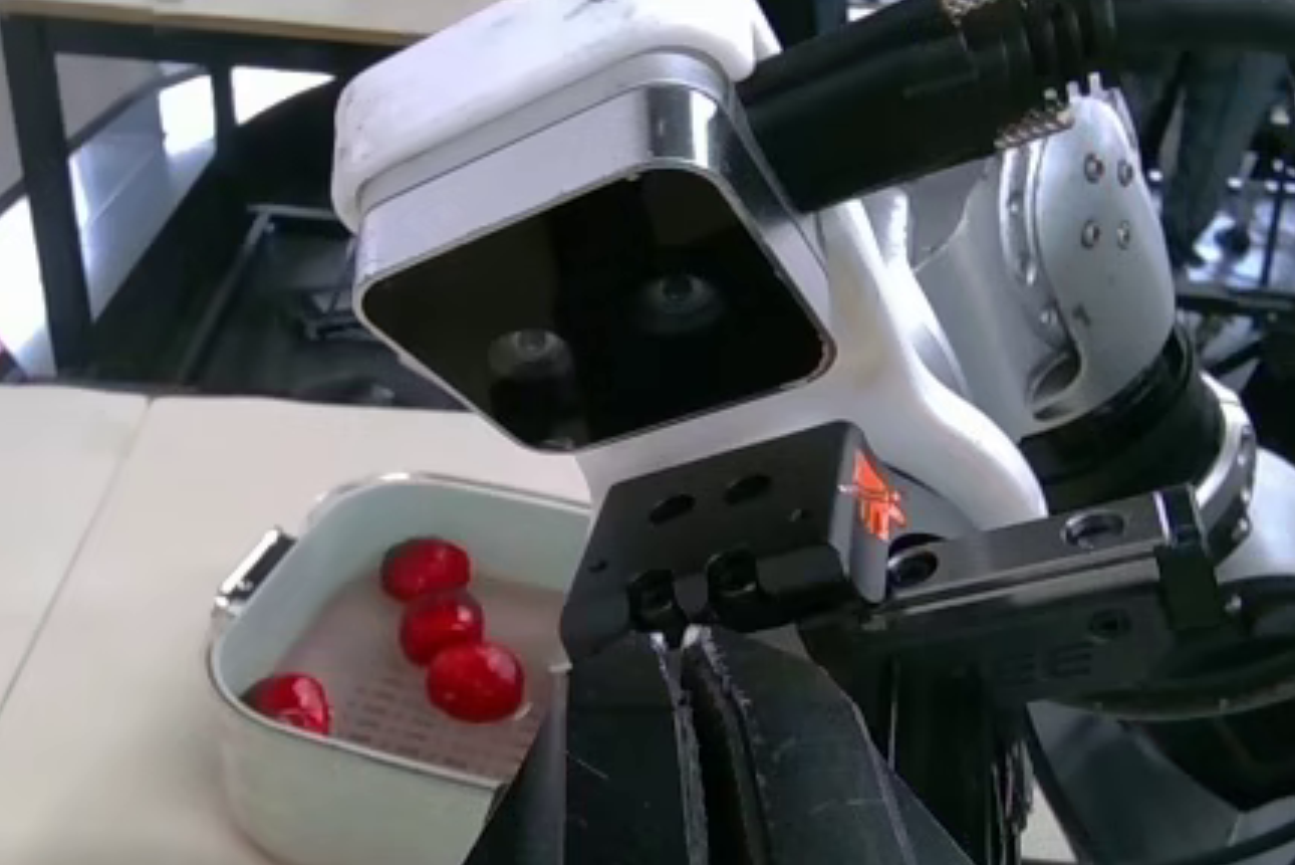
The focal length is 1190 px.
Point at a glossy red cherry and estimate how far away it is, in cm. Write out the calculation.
Position in the image: (447, 619)
Opposite edges: (401, 641), (478, 606)
Size in the image = √((478 - 401)² + (641 - 606)²) = 85 px
Real size ≈ 2.9 cm
Distance = focal length × real size / size in the image = 1190 × 2.9 / 85 = 40.6 cm
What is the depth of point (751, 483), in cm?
14.3
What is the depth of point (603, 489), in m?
0.16
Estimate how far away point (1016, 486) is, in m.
0.16
